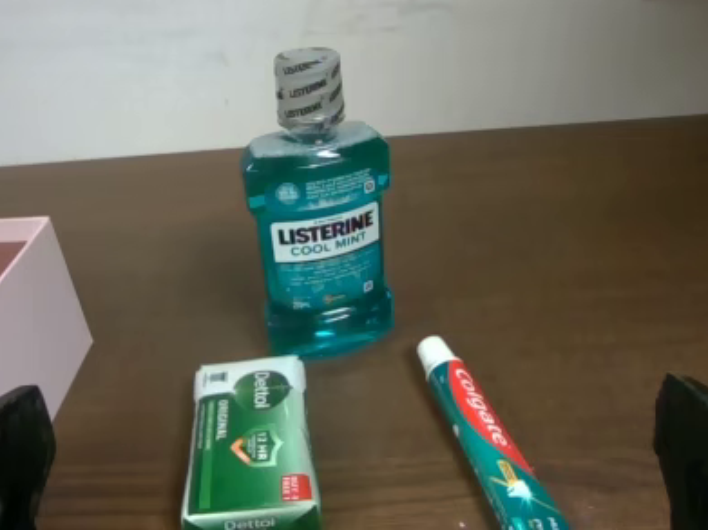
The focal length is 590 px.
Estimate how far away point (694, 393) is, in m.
0.085
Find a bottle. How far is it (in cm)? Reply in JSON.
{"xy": [314, 167], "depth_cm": 28.6}
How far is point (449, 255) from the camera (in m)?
0.428
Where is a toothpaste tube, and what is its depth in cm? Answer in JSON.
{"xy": [478, 424], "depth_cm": 27.8}
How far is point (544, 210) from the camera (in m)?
0.478
